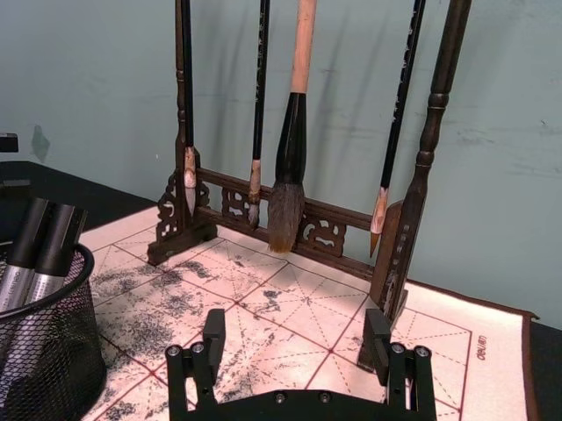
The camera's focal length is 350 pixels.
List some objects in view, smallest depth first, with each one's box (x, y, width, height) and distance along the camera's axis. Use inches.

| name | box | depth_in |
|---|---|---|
| black mesh pen holder | [0, 246, 106, 175] | 7.7 |
| black silver marker | [0, 198, 53, 114] | 8.4 |
| black silver marker | [0, 204, 87, 206] | 8.6 |
| calligraphy brush | [370, 0, 55, 256] | 10.7 |
| calligraphy brush | [268, 0, 48, 253] | 11.7 |
| wooden brush stand | [148, 0, 323, 322] | 12.5 |
| white calligraphy mat | [82, 208, 455, 213] | 12.5 |
| calligraphy brush | [249, 0, 21, 229] | 13.0 |
| calligraphy brush | [181, 0, 16, 217] | 14.5 |

